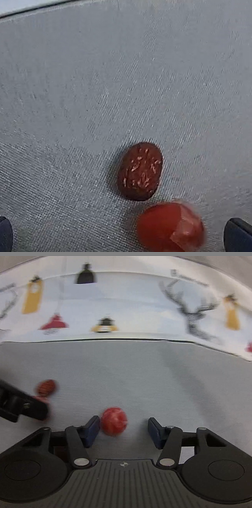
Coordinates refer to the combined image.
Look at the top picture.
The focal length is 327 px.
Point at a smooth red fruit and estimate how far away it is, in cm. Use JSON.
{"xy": [170, 229], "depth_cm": 14.7}
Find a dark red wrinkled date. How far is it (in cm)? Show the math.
Pixel: (141, 171)
Edge pixels: (133, 200), (145, 142)
Span in the image = sqrt((145 - 133)**2 + (200 - 142)**2) = 59 px
Actual span ~ 3.2 cm
Distance = focal length * actual span / span in the image = 327 * 3.2 / 59 = 17.7 cm
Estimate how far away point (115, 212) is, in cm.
16.6
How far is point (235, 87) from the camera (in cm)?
21.1
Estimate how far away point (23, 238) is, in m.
0.154
